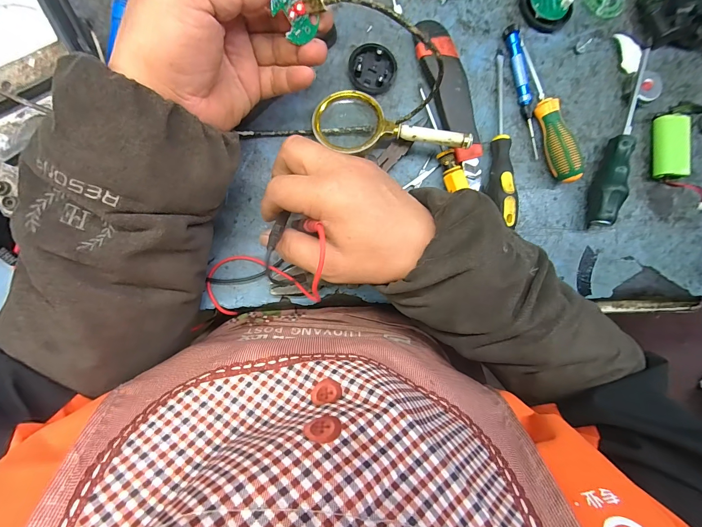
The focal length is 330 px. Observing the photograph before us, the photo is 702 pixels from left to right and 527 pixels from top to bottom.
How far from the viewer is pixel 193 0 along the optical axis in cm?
18.3

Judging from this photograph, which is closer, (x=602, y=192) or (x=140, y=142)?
(x=140, y=142)

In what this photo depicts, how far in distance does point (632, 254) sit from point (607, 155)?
11.5 cm

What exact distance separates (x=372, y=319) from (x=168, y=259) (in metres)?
0.189

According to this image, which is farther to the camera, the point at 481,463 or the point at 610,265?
the point at 610,265

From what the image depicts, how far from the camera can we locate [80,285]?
0.208 m

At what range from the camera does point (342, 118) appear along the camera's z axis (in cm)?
33.0

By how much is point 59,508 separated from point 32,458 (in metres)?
0.057

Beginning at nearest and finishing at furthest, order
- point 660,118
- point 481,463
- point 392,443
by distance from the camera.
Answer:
point 392,443 < point 481,463 < point 660,118

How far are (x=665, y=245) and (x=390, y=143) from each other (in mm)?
341

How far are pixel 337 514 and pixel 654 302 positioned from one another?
0.475m

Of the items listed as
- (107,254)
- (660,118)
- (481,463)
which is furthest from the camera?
(660,118)

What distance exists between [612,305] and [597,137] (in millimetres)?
200

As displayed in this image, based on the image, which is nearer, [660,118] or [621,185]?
[621,185]

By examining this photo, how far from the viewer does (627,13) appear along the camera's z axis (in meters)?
0.380

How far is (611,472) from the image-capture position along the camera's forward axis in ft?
0.606

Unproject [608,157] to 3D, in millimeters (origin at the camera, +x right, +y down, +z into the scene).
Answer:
(279, -115, 355)

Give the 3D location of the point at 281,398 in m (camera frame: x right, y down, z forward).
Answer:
(-0.039, 0.074, 0.181)

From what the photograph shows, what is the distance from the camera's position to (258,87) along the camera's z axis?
256 millimetres

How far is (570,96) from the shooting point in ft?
1.193

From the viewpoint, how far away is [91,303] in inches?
8.25

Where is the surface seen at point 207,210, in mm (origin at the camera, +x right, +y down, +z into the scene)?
(-104, -38, 239)

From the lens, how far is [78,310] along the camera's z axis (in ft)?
0.678
